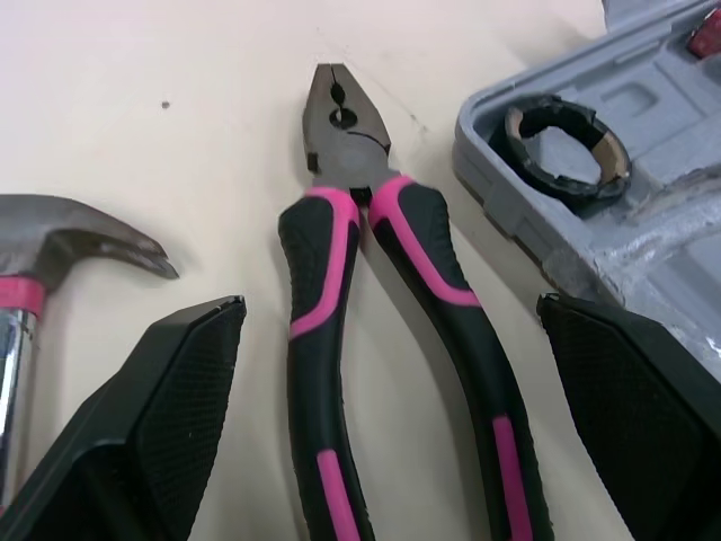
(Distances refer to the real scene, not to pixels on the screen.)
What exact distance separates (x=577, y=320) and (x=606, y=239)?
6.7 centimetres

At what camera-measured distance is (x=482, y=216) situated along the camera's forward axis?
0.487ft

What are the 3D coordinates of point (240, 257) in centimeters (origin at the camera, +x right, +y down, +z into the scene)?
(-3.6, -0.5, 13.6)

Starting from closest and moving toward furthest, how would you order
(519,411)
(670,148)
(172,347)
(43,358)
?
(172,347) → (519,411) → (43,358) → (670,148)

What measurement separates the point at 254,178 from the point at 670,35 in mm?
176

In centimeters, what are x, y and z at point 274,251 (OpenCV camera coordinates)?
(-2.6, -0.6, 13.8)

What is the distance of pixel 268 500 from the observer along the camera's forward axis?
4.04 inches

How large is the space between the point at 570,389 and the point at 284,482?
68 millimetres

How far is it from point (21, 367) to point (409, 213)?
107mm

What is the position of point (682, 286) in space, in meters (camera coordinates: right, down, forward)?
(0.099, 0.004, 0.131)

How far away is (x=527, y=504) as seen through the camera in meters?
0.089

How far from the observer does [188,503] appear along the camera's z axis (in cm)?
6.9

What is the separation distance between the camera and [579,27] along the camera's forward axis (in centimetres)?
21.2

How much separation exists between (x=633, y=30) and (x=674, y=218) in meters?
0.078

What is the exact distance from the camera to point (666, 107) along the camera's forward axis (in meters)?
0.168

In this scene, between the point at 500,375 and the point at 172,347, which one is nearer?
the point at 172,347

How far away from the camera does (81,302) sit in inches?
4.93

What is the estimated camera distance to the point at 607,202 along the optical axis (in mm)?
136

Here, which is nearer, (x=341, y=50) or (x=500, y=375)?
(x=500, y=375)

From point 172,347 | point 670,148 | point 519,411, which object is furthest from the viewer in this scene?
point 670,148

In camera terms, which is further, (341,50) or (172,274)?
(341,50)

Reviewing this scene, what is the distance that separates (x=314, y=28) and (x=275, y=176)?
0.088 meters

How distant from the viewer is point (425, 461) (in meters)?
0.108
